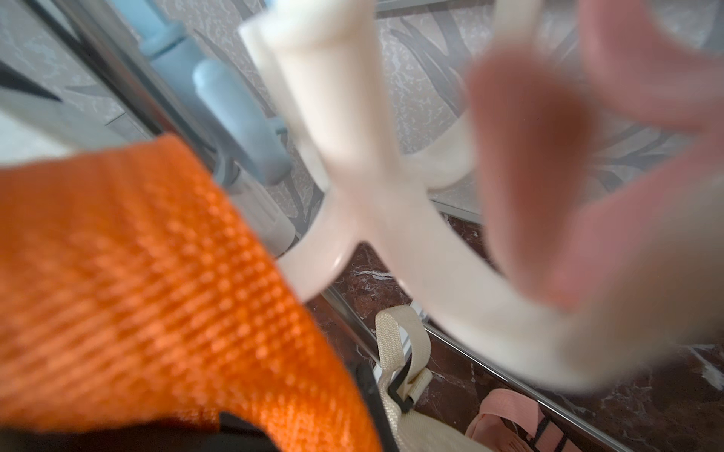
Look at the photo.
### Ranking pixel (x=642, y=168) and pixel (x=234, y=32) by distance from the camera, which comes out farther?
Pixel (x=234, y=32) is more distant.

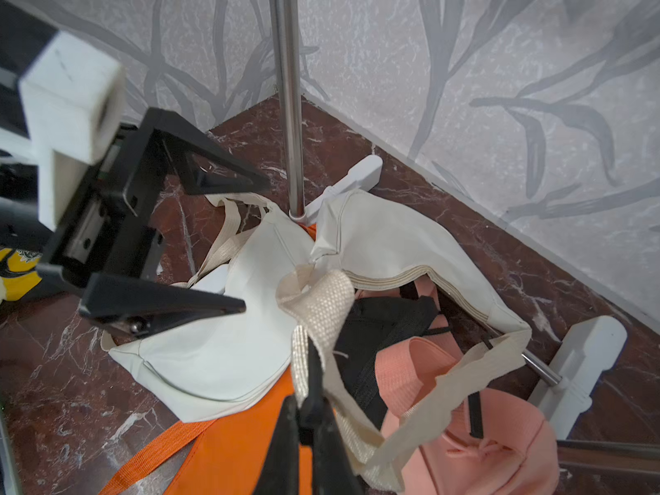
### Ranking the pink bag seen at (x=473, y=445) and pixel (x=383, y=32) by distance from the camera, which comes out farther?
Pixel (x=383, y=32) is more distant.

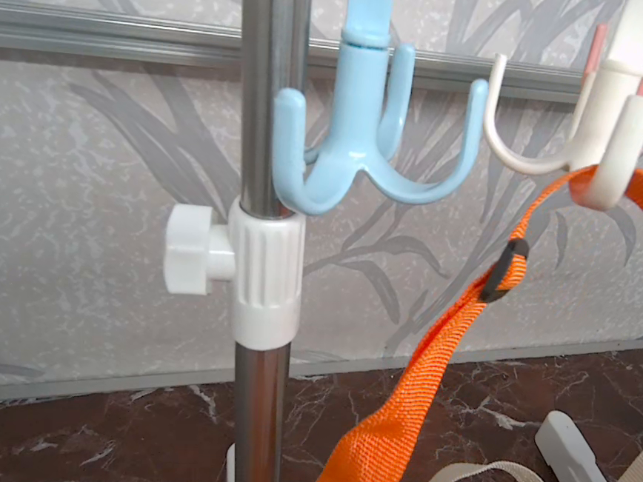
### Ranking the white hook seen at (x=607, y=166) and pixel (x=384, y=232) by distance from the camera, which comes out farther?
Pixel (x=384, y=232) is more distant.

